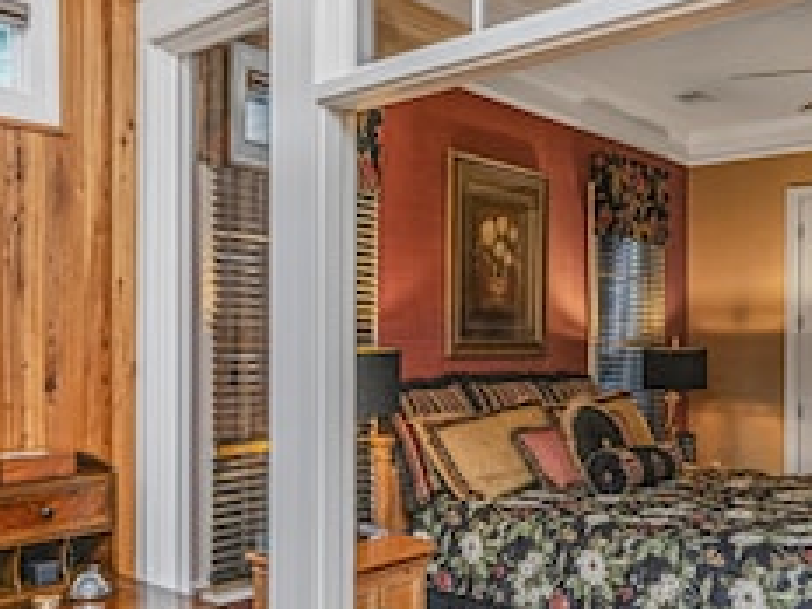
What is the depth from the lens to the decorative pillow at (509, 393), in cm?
473.0
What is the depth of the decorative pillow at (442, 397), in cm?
446.5
